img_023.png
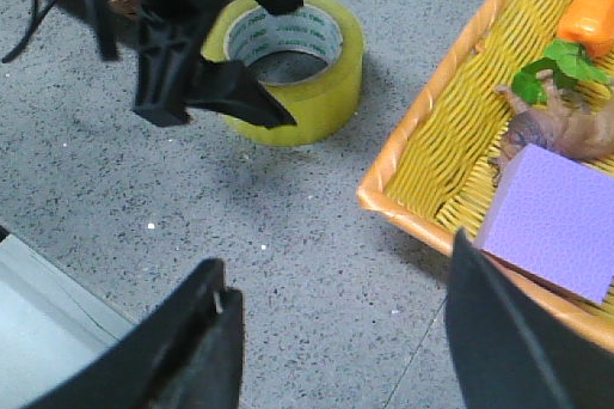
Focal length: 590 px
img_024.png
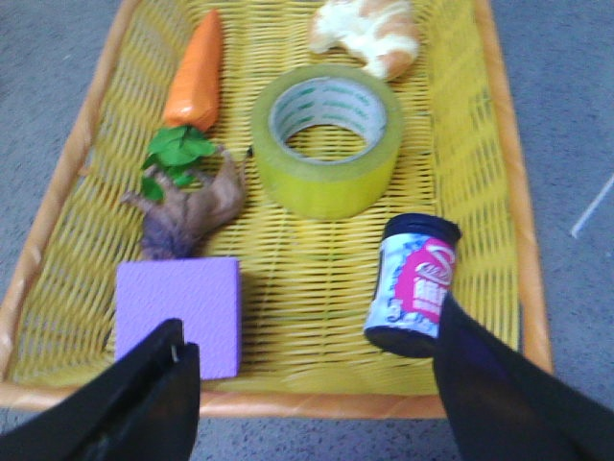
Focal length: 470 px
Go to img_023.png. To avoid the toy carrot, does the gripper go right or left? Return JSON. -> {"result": "left"}
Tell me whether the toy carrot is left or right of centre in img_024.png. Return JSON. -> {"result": "left"}
